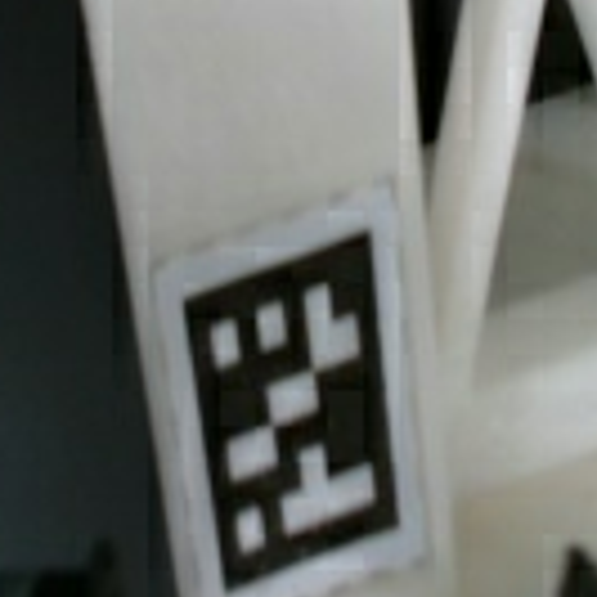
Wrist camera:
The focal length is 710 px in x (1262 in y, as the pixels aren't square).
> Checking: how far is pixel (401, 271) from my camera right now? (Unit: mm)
75
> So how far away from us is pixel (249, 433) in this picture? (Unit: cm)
7.6
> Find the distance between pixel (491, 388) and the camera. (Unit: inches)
3.4
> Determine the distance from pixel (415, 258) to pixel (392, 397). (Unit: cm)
0.9
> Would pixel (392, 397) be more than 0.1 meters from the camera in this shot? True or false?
false
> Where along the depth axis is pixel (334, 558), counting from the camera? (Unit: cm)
8.0
